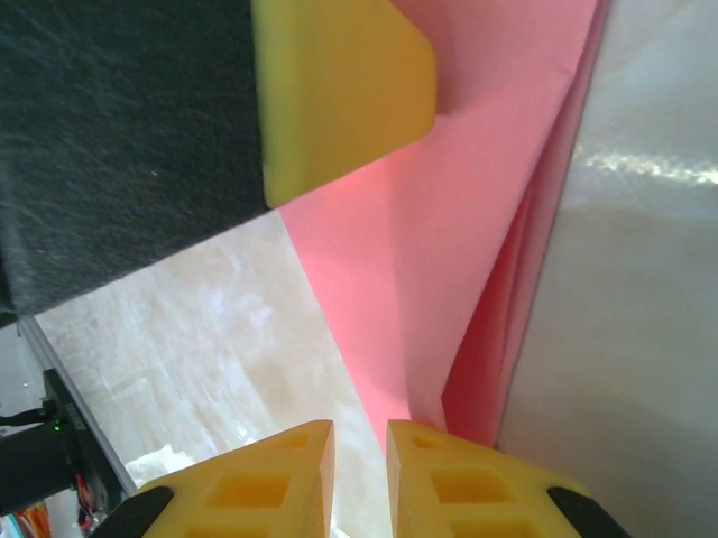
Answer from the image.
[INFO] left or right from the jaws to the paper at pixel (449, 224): right
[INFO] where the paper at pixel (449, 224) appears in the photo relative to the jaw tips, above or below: above
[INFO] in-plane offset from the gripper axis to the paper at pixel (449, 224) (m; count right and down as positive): [0.017, -0.043]
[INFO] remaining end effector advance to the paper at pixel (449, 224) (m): 0.014
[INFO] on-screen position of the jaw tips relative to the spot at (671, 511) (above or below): above
